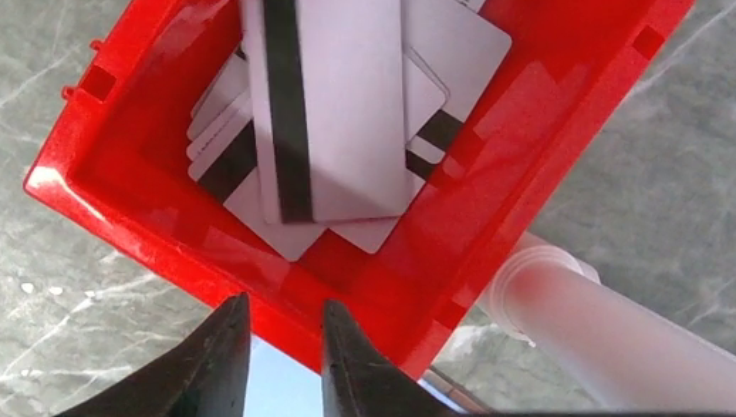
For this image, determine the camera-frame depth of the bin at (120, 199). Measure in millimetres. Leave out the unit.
161
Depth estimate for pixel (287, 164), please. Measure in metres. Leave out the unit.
0.228
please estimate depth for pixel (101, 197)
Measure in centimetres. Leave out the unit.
15.5
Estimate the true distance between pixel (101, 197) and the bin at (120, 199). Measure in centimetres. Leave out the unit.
0.7
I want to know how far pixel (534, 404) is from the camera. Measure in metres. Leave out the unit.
0.272
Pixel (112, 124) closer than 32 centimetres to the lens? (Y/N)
Y
